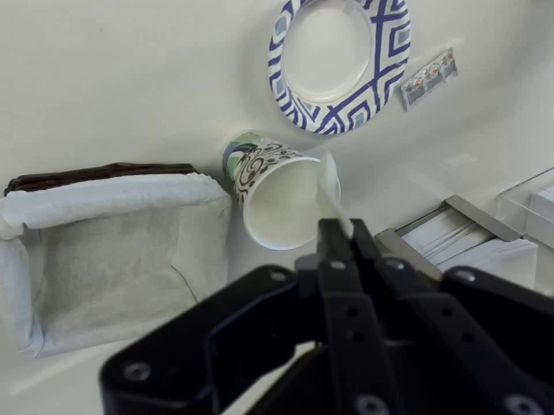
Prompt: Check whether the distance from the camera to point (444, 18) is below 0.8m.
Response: yes

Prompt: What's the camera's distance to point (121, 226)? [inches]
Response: 15.8in

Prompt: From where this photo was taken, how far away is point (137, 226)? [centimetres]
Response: 40.7cm

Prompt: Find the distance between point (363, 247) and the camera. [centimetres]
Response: 14.7cm

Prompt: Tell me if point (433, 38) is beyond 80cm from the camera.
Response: no

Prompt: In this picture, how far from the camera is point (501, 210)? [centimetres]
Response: 66.3cm

